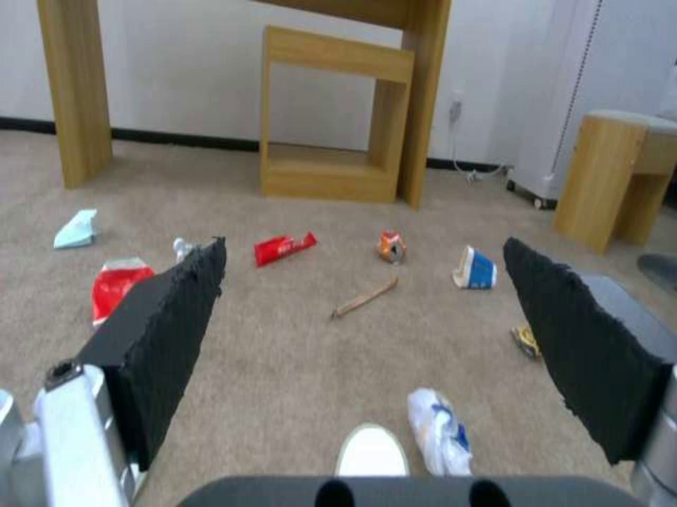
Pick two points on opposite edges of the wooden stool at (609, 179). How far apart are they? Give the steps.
True size ≈ 41.6 cm
Endpoints: (569, 167), (664, 195)
Size in pixels = √((664 - 569)² + (195 - 167)²) = 99 px
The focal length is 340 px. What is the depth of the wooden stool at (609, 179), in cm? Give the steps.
Distance from the camera = focal length × true size / size in pixels = 340 × 41.6 / 99 = 142.9 cm
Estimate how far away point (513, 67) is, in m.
2.103
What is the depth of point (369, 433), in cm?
53.5
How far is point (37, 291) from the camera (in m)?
0.730
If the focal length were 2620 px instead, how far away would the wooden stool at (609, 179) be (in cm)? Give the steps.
Distance from the camera = focal length × true size / size in pixels = 2620 × 41.6 / 99 = 1100.9 cm
